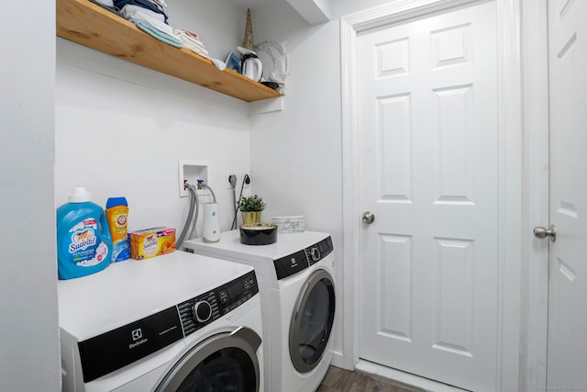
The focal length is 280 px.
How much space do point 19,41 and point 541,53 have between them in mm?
1843

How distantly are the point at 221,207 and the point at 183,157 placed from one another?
422 mm

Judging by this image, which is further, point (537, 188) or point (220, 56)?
point (220, 56)

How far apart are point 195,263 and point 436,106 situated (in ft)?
4.85

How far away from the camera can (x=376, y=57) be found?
168 cm

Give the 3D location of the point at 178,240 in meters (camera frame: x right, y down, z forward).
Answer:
(-0.63, 0.25, 1.52)

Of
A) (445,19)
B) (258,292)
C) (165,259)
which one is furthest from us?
(445,19)

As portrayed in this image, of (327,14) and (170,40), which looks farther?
(327,14)

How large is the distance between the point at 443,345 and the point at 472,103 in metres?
1.35

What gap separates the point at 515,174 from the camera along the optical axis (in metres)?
1.37

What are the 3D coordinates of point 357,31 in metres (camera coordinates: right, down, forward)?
(0.39, -1.01, 1.71)

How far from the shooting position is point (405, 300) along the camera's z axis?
1657 mm

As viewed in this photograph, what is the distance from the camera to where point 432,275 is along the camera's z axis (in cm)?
159

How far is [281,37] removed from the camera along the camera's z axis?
1.91 m

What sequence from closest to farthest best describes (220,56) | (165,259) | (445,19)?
(165,259), (445,19), (220,56)

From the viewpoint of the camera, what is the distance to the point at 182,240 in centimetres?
152

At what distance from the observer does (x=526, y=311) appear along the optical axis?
1.37m

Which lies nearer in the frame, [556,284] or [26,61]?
[26,61]

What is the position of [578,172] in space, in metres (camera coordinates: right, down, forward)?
(0.97, -0.08, 0.94)

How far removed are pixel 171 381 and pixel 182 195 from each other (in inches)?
40.4

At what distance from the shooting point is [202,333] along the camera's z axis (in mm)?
785

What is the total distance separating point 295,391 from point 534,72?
6.13ft

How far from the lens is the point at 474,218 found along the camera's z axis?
4.86 feet
